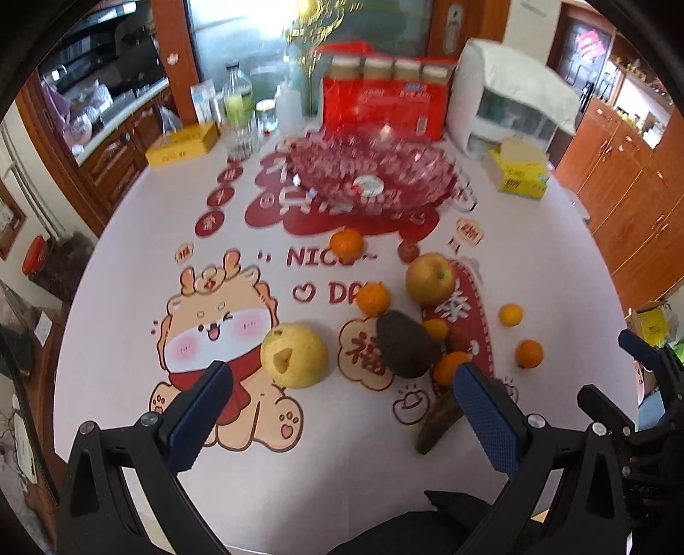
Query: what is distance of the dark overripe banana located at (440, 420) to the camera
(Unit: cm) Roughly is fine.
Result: About 23 centimeters
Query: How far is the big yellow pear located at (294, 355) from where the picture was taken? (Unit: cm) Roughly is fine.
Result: About 24 centimeters
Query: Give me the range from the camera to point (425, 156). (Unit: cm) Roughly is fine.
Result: About 42 centimeters
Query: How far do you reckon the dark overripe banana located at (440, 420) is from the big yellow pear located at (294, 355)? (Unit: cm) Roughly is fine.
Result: About 16 centimeters
